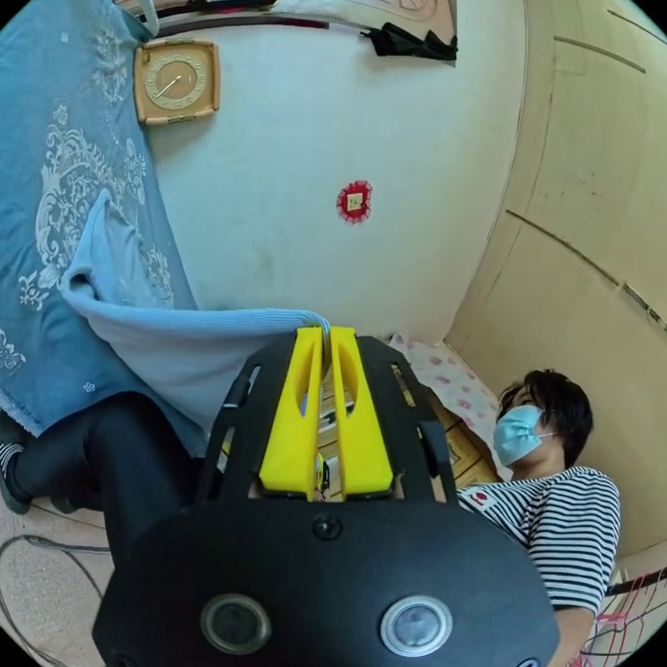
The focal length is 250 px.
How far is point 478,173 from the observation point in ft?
7.58

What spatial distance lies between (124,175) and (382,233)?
2182 millimetres

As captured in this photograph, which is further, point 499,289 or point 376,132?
point 499,289

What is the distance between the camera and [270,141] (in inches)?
55.06

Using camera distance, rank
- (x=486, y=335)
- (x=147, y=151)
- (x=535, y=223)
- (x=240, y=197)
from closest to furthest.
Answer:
(x=147, y=151) → (x=240, y=197) → (x=535, y=223) → (x=486, y=335)

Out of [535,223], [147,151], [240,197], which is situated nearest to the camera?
[147,151]

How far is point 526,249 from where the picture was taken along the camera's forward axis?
2.69 metres

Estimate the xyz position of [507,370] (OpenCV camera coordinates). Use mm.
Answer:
(2637, 543, 3257)

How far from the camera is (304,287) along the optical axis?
2.41 m

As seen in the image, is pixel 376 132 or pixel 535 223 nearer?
pixel 376 132

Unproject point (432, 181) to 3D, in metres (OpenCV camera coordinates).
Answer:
(1.003, -1.525, 2.166)

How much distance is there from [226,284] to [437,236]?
2.36 m

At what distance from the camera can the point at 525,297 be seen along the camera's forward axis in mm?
2865

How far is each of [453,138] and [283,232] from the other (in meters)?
1.96

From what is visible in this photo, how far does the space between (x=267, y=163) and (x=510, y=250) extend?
10.715 feet

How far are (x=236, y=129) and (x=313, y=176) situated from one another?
67.5cm

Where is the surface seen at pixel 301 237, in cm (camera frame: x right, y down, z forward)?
(-27.0, -81.5, 203.2)

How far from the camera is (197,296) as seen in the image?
1915 mm

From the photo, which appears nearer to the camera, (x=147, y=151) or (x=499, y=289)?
(x=147, y=151)

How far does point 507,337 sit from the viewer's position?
3218 millimetres

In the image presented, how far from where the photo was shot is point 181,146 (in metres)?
1.15

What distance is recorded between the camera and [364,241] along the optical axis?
2.34 metres

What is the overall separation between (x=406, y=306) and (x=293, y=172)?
7.468ft
